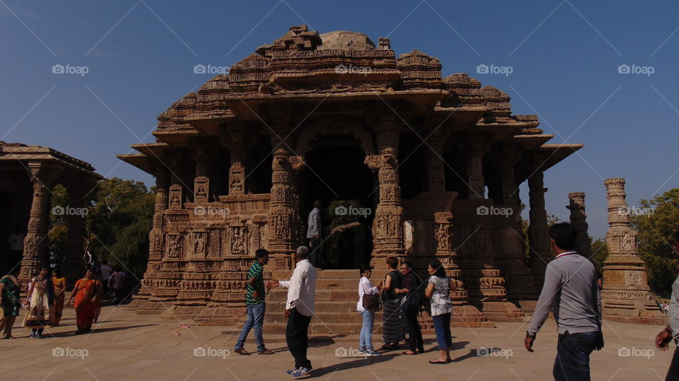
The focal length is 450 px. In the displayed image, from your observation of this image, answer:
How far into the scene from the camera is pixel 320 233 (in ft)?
34.5

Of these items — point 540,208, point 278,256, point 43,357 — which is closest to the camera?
point 43,357

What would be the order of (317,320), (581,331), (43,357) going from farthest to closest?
(317,320)
(43,357)
(581,331)

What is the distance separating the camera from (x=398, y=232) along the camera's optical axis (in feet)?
35.1

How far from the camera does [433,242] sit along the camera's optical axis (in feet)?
37.9

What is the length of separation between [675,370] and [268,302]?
7040mm

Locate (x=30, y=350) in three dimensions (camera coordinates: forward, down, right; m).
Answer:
(7.84, 2.80, -5.39)

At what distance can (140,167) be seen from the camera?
18094 mm

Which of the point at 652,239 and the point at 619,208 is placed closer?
the point at 619,208

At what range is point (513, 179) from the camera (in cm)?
1506

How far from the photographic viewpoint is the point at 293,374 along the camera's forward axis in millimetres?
5559

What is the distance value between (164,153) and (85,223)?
2114 cm

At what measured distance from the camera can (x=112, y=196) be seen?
3741 cm

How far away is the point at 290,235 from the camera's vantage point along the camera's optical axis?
10.9m

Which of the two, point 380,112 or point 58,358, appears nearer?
point 58,358

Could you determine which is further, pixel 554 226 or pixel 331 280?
pixel 331 280

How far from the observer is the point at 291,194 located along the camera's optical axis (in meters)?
11.1

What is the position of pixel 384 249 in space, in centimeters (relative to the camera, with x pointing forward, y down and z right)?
(1064, 139, 106)

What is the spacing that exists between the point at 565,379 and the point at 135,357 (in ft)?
20.4

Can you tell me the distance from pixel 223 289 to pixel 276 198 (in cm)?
285

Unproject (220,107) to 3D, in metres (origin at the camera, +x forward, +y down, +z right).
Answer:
(13.94, -2.57, -3.70)

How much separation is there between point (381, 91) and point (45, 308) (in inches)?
352

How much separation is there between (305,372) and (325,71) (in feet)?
24.7
